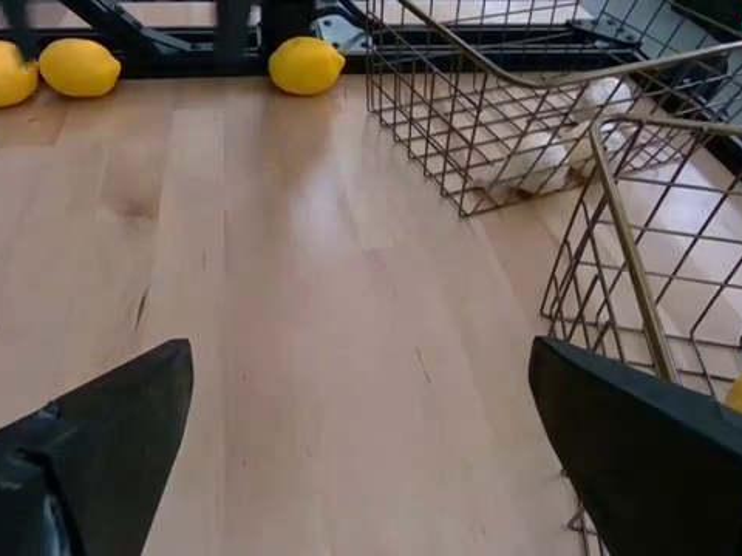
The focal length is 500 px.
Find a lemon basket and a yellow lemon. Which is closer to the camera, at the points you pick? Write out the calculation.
Lemon basket: at (674, 295), depth ≈ 33.4 cm
Yellow lemon: at (81, 67), depth ≈ 44.6 cm
Depths: 33.4 < 44.6
Closer: lemon basket
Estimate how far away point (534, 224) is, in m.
0.38
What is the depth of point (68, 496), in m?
0.06
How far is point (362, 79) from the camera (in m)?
0.52
